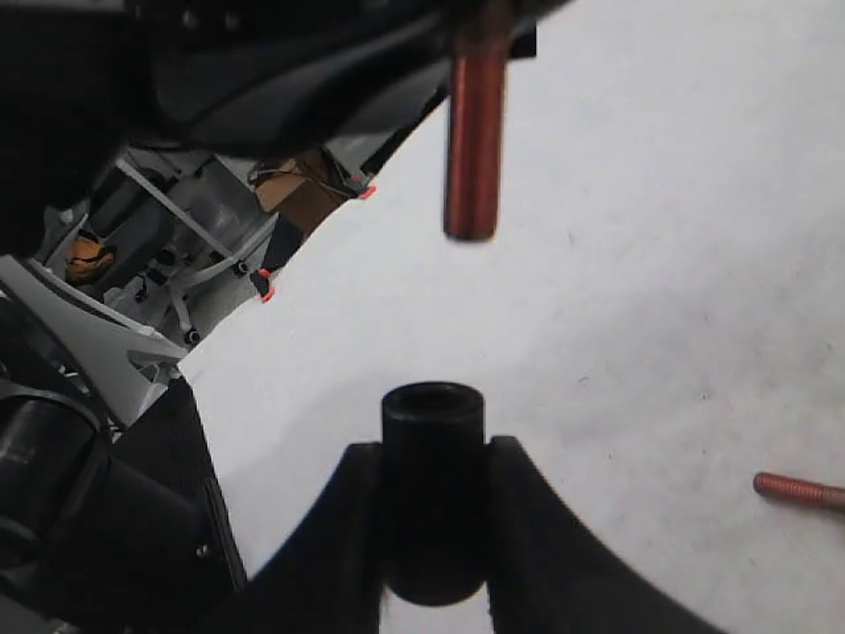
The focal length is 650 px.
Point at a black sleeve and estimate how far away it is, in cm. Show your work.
Location: (435, 507)
Edge pixels: (429, 382), (440, 604)
Size in pixels = sqrt((440 - 429)^2 + (604 - 382)^2) = 222 px
Physical size: about 3.6 cm
Distance from the camera = focal length * physical size / size in pixels = 650 * 3.6 / 222 = 10.5 cm
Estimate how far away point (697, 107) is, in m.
0.435
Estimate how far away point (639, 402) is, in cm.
31.8
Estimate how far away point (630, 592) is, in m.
0.073
